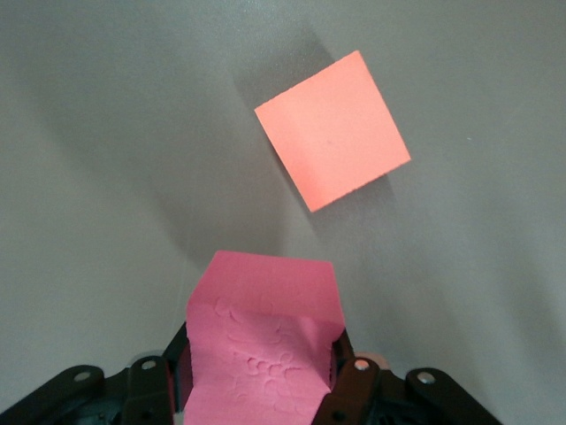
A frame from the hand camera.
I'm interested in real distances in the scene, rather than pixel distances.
distance from point 350,48 to point 233,265 is roughly 15.9 cm
Point 281,395 has a depth from the camera of 13.6 cm.
The depth at point 354,31 is 21.8 cm.
By my estimate, point 233,265 is 16.0 cm from the camera.
The depth of point 510,278 exceeds that of point 350,48 by 3.8 cm.
